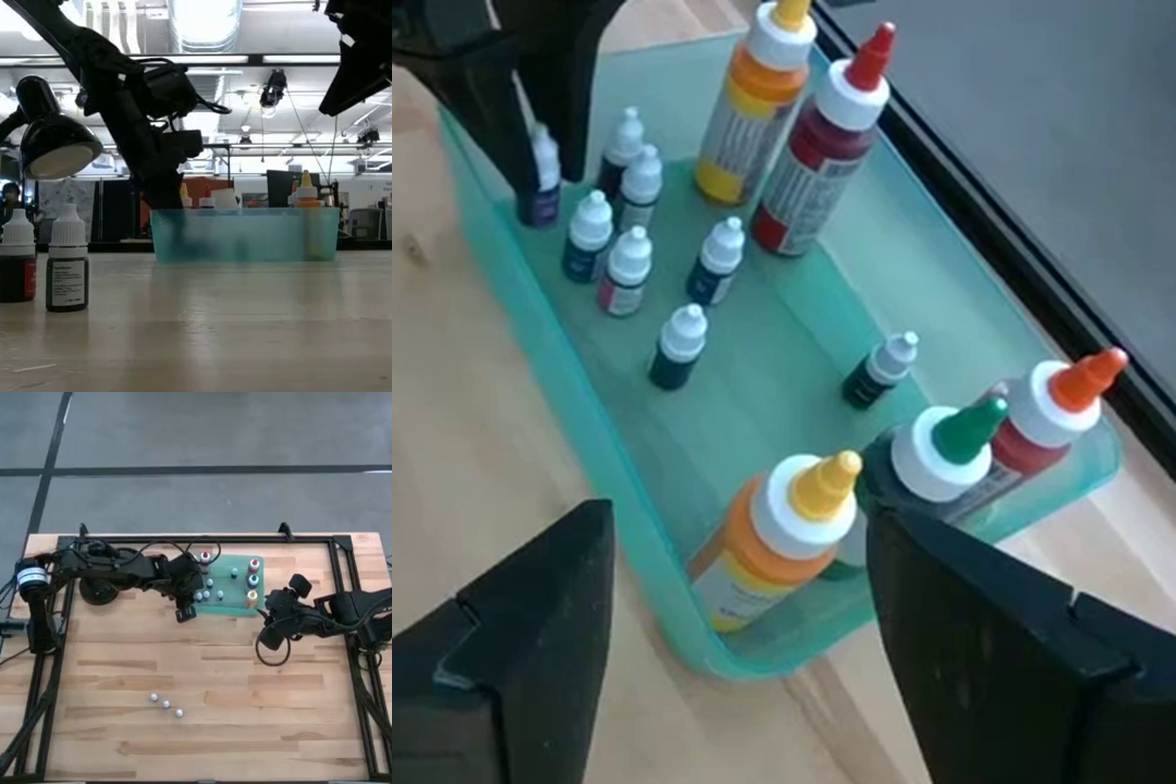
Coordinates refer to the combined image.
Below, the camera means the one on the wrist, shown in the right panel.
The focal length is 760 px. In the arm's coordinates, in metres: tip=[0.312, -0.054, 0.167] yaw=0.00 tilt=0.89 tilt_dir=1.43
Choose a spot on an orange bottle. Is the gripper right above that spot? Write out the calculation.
Orange bottle: pixel (789, 538)
Where the gripper would land: (628, 718)
Offset right in the picture ~ 0.031 m
Offset up in the picture ~ 0.034 m
Picture right, in the arm's axes = (cos(yaw), sin(yaw)) = (cos(0.00), sin(0.00)) = (1.000, 0.000)
Picture up, in the arm's axes = (-sin(yaw), cos(yaw)) = (0.000, 1.000)
Move = offset right * picture right + offset up * picture up = 0.031 * (1.000, 0.000) + 0.034 * (0.000, 1.000) = (0.031, 0.034) m
Goal = tip + move = (0.312, -0.054) + (0.031, 0.034) = (0.343, -0.020) m
Length of the move = sqrt(0.031**2 + 0.034**2) = 0.046 m
Lined up (within 0.02 m)? 0.046 >= 0.02, so no
